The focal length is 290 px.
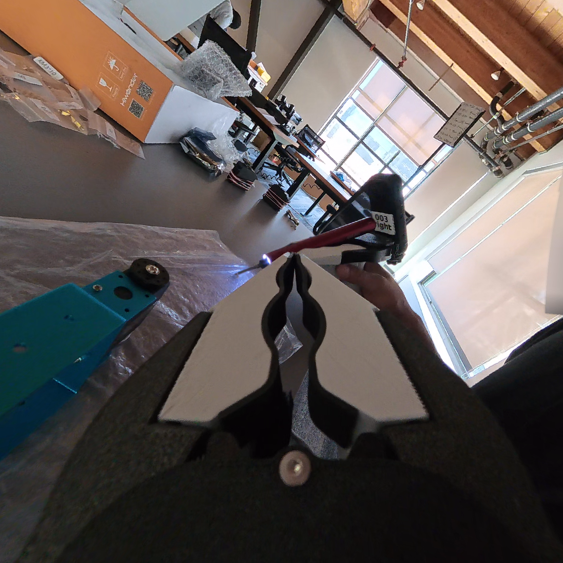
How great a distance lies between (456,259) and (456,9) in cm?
316.0

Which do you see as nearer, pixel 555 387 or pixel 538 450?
pixel 538 450

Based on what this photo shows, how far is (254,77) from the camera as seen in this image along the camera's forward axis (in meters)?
4.288

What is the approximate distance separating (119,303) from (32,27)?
43.0 centimetres

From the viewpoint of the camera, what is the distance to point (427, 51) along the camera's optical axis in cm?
473.1

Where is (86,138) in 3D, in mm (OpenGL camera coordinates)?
(-203, 150, -314)

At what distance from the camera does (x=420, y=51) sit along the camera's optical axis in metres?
4.795

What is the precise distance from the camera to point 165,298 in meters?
0.221

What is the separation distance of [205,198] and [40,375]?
34.6cm

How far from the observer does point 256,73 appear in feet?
13.954

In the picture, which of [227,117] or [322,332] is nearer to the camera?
[322,332]

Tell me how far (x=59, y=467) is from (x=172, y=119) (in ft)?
1.413

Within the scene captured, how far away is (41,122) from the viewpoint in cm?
28.1

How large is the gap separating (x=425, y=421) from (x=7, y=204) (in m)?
0.256

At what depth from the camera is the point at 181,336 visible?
0.087m

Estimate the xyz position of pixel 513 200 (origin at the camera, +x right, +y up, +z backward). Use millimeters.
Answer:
(3419, 1177, -3985)

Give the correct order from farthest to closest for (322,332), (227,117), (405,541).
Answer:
(227,117), (322,332), (405,541)

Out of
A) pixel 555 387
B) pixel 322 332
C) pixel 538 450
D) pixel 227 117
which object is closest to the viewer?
pixel 322 332

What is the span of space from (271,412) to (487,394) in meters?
0.315

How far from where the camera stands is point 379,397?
0.219ft

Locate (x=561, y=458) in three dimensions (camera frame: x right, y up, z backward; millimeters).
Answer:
(203, -128, -193)

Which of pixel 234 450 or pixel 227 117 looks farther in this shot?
pixel 227 117

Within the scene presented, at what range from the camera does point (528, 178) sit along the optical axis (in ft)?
13.476
